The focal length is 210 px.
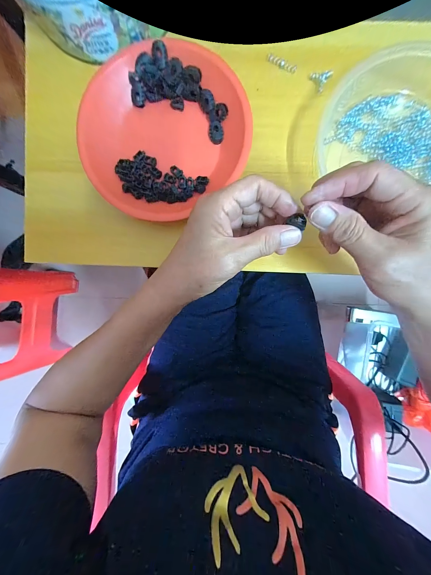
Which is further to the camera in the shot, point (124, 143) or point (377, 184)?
point (124, 143)

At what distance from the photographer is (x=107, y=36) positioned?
0.777 ft

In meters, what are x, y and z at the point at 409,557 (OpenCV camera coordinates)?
(0.159, 0.221, 0.175)

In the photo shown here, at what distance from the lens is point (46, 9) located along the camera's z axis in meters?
0.215

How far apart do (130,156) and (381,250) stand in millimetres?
282

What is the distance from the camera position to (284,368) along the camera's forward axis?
0.385 metres

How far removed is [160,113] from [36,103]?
16.9cm

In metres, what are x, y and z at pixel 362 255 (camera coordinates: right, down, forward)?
(0.106, -0.023, 0.154)

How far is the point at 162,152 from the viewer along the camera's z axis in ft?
0.875

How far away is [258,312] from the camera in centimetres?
41.1

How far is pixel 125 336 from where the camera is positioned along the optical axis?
21.1 cm

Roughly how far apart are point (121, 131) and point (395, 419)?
0.775 metres

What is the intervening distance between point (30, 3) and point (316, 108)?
0.317m

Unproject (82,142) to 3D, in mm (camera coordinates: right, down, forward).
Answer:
(-154, -169, 248)

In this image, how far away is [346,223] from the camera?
15.3 centimetres

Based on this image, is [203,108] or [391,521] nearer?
[391,521]

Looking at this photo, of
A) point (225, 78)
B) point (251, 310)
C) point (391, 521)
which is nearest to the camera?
point (391, 521)

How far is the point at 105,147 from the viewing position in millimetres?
258

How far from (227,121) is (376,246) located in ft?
0.725

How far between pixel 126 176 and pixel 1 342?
1141mm

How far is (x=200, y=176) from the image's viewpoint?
0.261 m

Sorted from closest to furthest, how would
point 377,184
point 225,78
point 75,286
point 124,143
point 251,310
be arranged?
point 377,184 → point 225,78 → point 124,143 → point 251,310 → point 75,286

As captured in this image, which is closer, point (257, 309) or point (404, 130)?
point (404, 130)
